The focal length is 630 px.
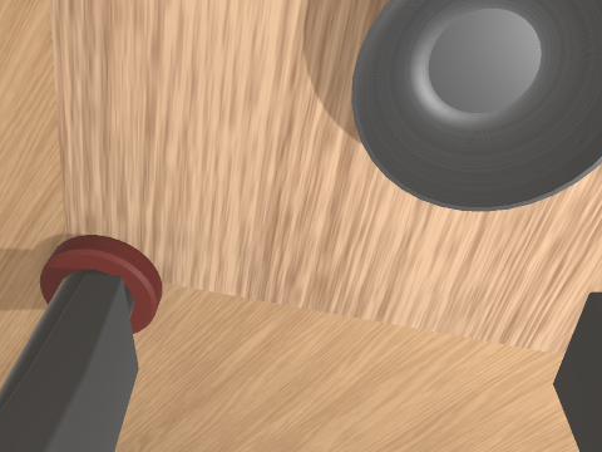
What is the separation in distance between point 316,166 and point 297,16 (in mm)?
98

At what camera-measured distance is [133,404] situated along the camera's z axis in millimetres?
580

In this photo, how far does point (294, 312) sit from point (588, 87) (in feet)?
0.859

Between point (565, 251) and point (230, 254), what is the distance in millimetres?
237

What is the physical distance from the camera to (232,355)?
0.530 m

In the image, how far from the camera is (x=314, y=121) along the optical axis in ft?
1.297

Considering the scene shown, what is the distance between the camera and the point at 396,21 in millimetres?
332

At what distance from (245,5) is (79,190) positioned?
18.0cm

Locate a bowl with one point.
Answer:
(498, 94)

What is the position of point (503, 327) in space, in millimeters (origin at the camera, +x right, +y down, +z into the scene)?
(156, 78, 486)

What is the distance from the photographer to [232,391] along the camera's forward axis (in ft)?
1.826

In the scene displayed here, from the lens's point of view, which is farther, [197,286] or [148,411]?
[148,411]

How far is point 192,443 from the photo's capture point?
1.995 ft

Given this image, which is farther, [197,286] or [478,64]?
[197,286]

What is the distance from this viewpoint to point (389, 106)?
36.6 cm

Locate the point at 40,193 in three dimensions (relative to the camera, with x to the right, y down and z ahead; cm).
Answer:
(-18.6, -2.3, 44.5)

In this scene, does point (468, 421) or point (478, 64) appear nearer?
point (478, 64)

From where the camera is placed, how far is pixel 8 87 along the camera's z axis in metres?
0.398
